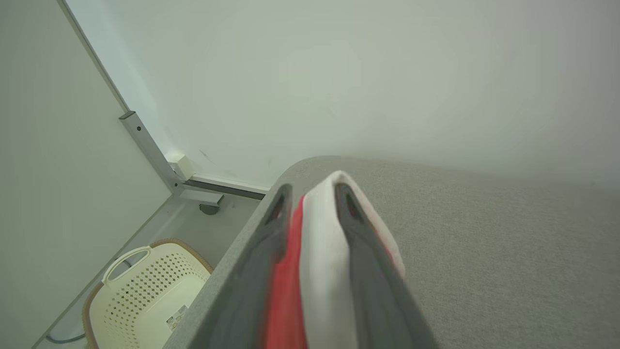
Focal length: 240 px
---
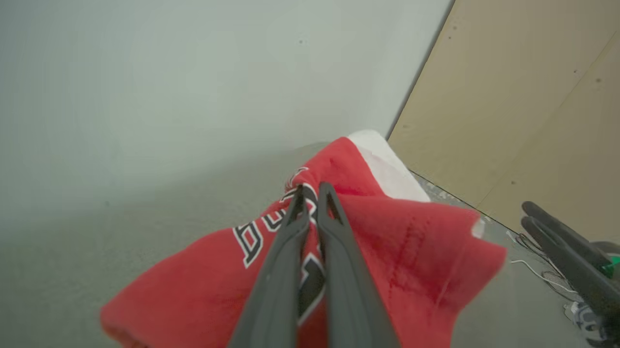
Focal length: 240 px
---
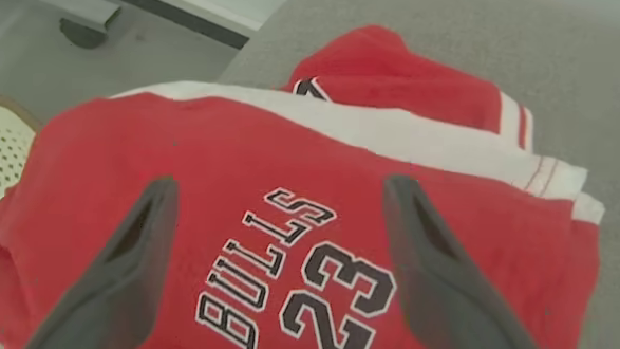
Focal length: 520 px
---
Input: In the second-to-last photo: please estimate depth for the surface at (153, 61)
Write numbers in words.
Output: three hundred forty-seven millimetres
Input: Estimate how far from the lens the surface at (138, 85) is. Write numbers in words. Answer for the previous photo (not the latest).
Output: three hundred forty-nine millimetres
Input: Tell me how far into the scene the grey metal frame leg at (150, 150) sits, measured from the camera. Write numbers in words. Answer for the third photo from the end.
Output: seven hundred thirty-eight millimetres
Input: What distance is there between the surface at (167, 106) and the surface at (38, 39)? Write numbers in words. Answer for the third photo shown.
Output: six hundred forty-three millimetres
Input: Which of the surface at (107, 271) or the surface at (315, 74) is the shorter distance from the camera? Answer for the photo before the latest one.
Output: the surface at (107, 271)
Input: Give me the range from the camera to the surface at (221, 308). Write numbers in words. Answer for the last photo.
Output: one hundred sixty-six millimetres
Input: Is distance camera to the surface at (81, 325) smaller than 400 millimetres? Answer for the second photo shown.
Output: yes
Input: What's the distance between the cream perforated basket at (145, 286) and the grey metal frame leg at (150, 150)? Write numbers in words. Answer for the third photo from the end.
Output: four hundred twelve millimetres
